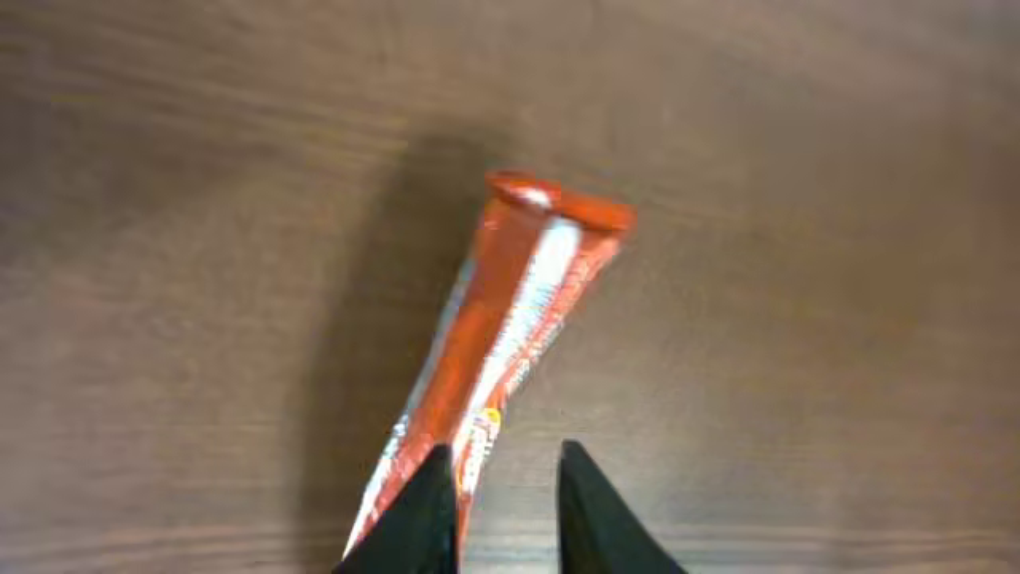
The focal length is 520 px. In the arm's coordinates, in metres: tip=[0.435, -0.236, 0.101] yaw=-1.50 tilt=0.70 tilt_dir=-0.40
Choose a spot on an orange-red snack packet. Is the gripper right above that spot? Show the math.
Orange-red snack packet: at (515, 319)
Where the gripper would land: (407, 418)
Error right in the picture ~ 0.037 m
Error up in the picture ~ 0.037 m
Picture right, in the arm's axes = (cos(yaw), sin(yaw)) = (cos(-1.50), sin(-1.50)) = (0.071, -0.997)
Picture up, in the arm's axes = (-sin(yaw), cos(yaw)) = (0.997, 0.071)
Move = error right * picture right + error up * picture up = 0.037 * (0.071, -0.997) + 0.037 * (0.997, 0.071) = (0.040, -0.034) m
Target = tip + move = (0.435, -0.236) + (0.040, -0.034) = (0.475, -0.270) m
Distance to move = sqrt(0.040**2 + (-0.034)**2) = 0.052 m
Lined up (within 0.02 m)? 0.052 >= 0.02, so no
